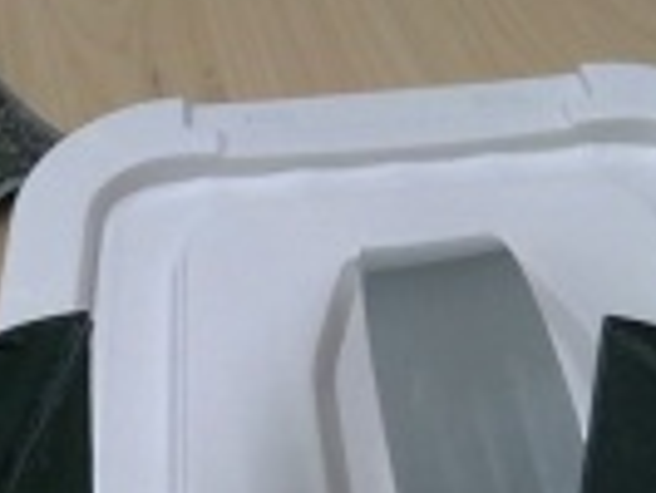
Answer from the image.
What is the depth value of pixel (254, 71)?
48.9 centimetres
Estimate the real-world distance between pixel (61, 377) and pixel (7, 401).
0.7 centimetres
What is the depth value of pixel (490, 303)?
16.2 centimetres
Estimate the distance from the camera to pixel (263, 46).
50.3 centimetres
Where along the depth axis is pixel (61, 377), counting from the camera?
8.6 centimetres
Need to know how much deeper pixel (249, 209) is than pixel (7, 401).
15.7 centimetres
Compute the depth of pixel (347, 46) in camera coordinates.
50.4 centimetres
